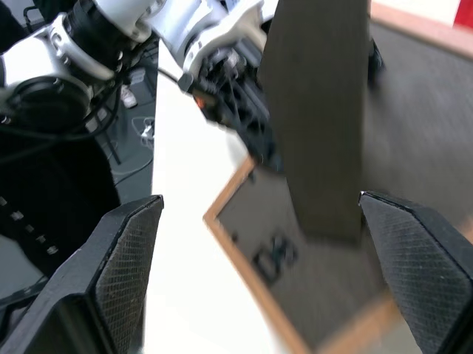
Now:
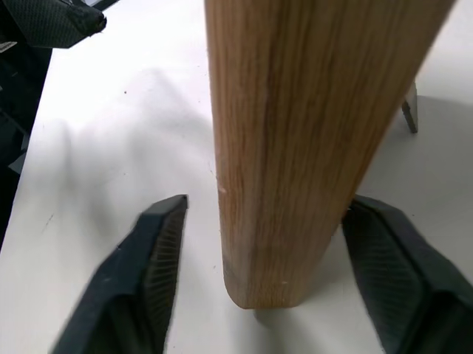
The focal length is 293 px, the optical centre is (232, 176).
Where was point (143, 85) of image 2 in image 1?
hidden
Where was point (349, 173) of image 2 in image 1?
on the gripper
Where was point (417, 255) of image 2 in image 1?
on the gripper
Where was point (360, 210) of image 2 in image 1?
on the gripper
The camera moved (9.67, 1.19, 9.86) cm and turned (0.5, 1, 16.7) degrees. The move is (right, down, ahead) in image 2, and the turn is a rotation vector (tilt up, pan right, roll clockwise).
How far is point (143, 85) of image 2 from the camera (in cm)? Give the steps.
Match in image 1: hidden, so can't triangulate
Depth by eye ≈ 26.8 cm
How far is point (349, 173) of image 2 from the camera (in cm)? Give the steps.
Match in image 1: it moves with the camera, so can't triangulate
Depth by eye ≈ 6.2 cm
